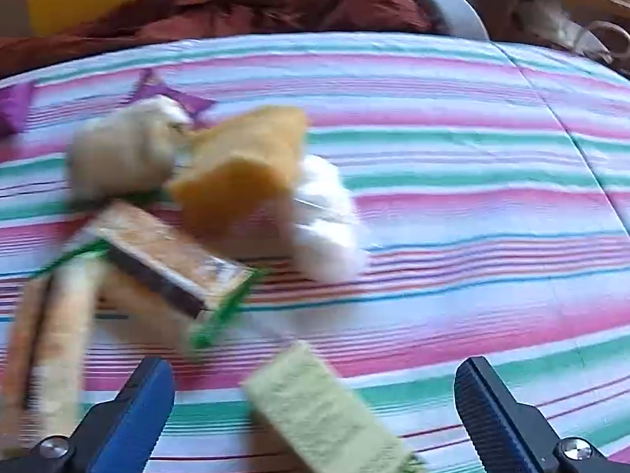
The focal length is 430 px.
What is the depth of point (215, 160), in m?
0.203
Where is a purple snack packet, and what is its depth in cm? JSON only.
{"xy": [7, 109], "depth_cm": 25.9}
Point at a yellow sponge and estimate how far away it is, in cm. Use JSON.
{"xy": [244, 162], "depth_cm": 19.6}
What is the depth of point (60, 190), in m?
0.245
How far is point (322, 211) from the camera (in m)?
0.200
